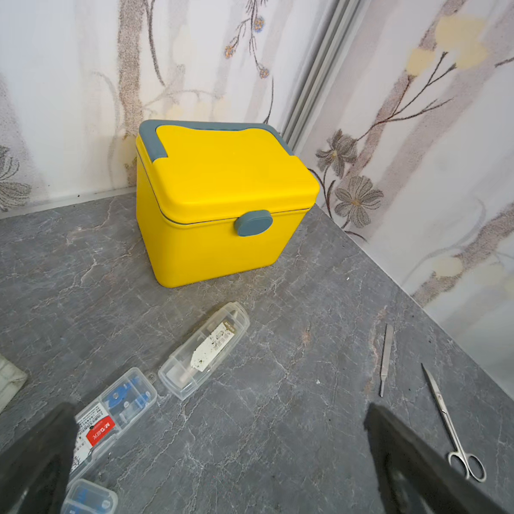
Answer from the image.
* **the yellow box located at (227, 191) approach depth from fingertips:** 23.6 cm
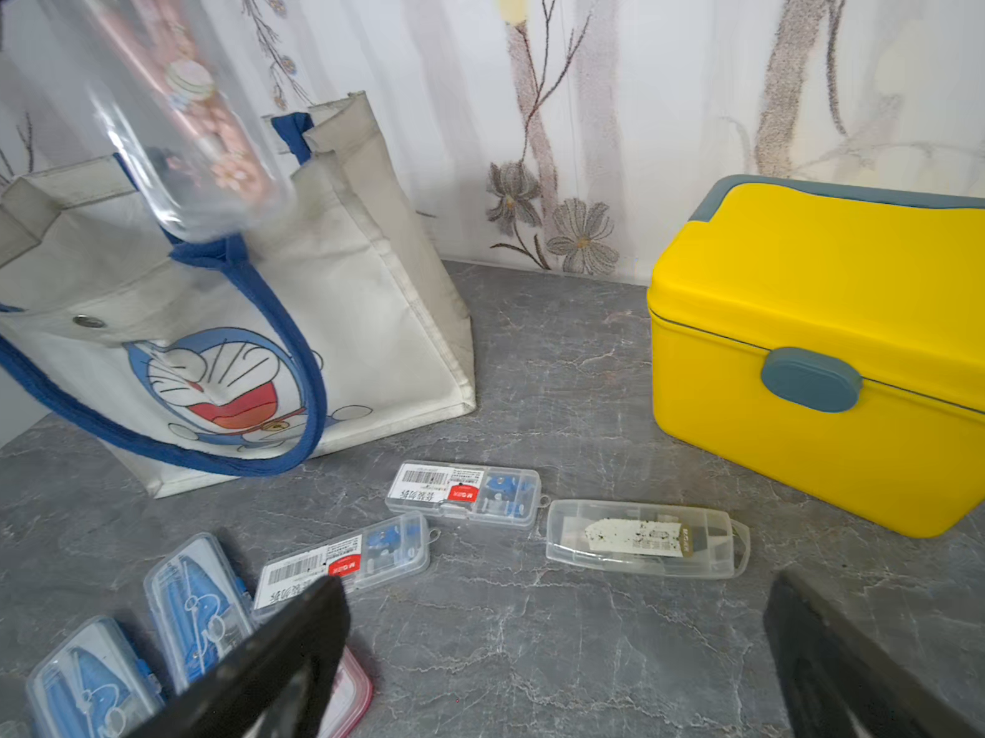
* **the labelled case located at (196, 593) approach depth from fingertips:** 14.9 cm
